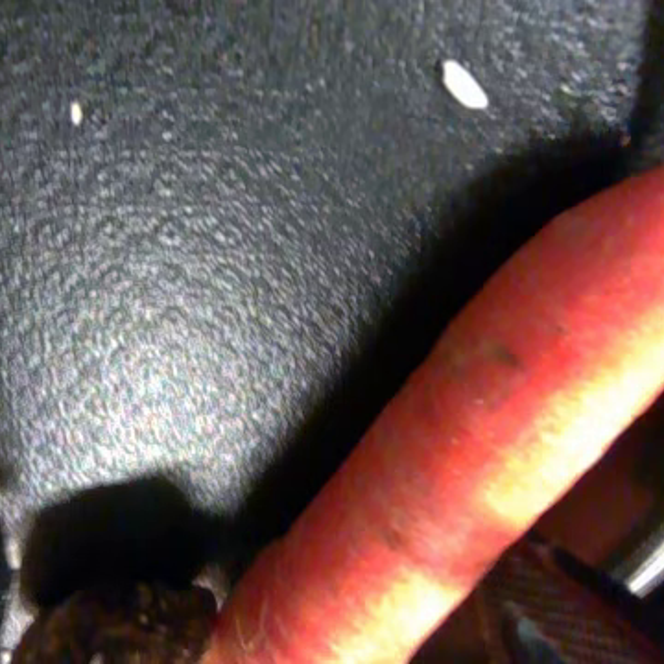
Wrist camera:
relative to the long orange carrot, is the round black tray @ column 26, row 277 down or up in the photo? Up.
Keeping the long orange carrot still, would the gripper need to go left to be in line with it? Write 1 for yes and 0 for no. 0
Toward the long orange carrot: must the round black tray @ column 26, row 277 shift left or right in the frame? Right.
